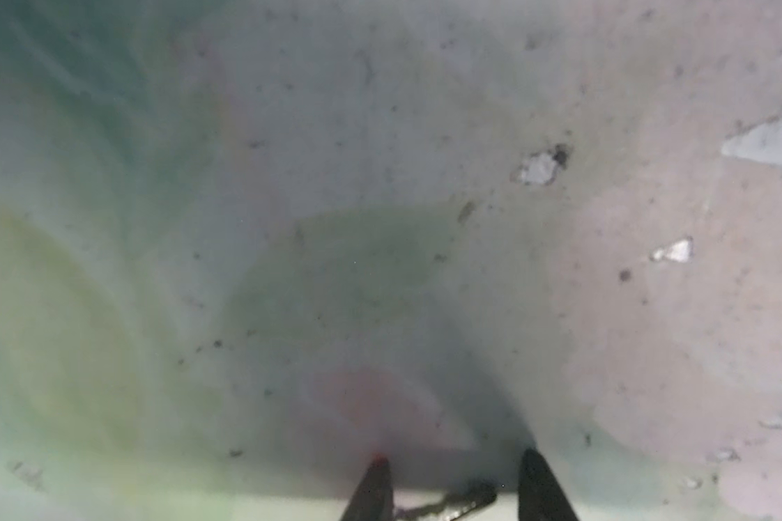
Q1. What move in the plane at right angles to the fingers makes the tool tip face the key at pixel (442,511) head-on? Tell me briefly.
A1. You'd go 0.1 cm to the left and 1.1 cm down.

